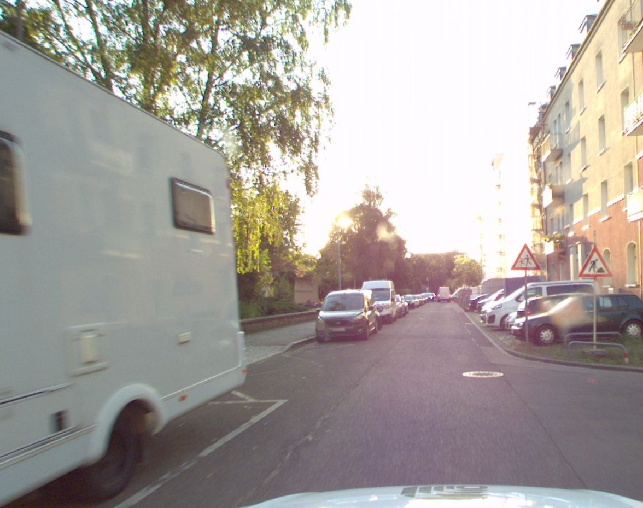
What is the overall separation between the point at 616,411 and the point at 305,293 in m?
53.7

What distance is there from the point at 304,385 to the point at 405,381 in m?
1.77

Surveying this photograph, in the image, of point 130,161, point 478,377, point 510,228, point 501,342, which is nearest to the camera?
point 130,161

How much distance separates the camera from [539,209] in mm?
40382

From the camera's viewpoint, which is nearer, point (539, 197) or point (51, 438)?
point (51, 438)

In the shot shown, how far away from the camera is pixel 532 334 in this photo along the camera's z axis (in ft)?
45.9

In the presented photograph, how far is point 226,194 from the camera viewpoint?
22.2ft

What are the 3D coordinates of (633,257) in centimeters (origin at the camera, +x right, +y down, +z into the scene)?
(1443, 8, 2210)

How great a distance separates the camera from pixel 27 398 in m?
3.62

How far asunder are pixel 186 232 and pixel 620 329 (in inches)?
491

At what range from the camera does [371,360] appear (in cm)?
1271

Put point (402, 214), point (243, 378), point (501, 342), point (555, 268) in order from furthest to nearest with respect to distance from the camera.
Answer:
point (402, 214) → point (555, 268) → point (501, 342) → point (243, 378)

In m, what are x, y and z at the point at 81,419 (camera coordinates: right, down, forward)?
(-1.59, 1.14, 4.07)

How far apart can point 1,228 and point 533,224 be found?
41.5 m

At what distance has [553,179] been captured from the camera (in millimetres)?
38156

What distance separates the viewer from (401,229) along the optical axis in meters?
66.8

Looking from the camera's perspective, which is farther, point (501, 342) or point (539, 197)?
point (539, 197)

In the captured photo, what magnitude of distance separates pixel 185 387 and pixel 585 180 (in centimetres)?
2963

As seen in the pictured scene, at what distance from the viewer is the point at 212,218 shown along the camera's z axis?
6.34m

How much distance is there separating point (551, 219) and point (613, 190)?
15525mm

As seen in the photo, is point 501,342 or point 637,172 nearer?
point 501,342

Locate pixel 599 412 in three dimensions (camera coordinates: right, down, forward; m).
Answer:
(3.51, 1.97, 6.02)

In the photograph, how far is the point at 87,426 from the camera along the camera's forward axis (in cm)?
407
